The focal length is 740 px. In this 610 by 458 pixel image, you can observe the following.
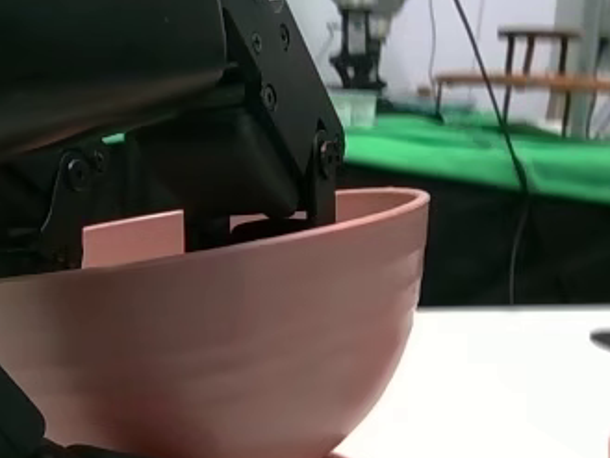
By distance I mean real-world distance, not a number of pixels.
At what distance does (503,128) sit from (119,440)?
3.765 ft

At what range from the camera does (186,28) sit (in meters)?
0.082

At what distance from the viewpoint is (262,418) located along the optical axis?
0.423ft

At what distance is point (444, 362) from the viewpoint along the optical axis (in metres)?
0.469

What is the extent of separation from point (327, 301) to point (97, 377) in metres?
0.041

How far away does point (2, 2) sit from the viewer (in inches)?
2.49

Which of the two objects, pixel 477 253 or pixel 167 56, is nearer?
pixel 167 56

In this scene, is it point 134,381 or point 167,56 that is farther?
point 134,381

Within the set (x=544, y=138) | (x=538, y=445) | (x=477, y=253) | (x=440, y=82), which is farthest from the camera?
(x=440, y=82)

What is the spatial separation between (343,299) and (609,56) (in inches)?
60.95

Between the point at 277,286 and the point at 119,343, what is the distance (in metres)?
0.027

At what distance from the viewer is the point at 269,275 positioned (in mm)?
119

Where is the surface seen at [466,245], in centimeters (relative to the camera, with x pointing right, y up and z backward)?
(19.9, -2.2, -93.9)

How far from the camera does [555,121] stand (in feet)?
4.835

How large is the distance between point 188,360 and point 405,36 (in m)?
1.879

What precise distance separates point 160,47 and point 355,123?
953 mm

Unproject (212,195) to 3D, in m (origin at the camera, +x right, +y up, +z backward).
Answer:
(-0.016, 0.006, -0.127)

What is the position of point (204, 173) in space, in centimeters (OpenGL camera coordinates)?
(-1.7, 0.9, -12.3)

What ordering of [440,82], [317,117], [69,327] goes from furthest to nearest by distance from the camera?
[440,82] → [317,117] → [69,327]

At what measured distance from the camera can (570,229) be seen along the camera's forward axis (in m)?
0.961

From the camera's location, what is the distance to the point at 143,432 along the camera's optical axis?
0.123 meters

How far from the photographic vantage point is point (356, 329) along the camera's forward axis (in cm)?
13.6

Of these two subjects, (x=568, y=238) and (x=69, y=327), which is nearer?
(x=69, y=327)
